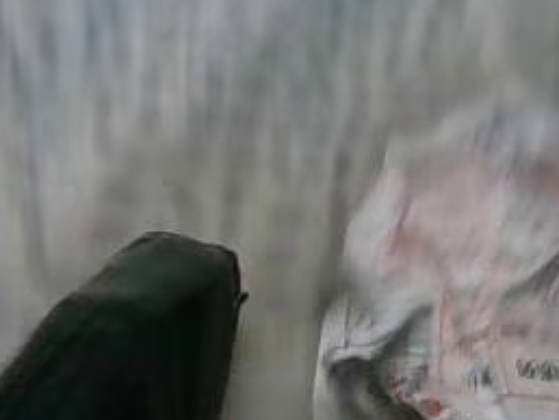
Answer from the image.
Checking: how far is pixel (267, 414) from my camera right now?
3.9 in.
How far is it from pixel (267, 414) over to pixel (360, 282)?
0.7 in.
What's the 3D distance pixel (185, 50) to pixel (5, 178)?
1.1 in.
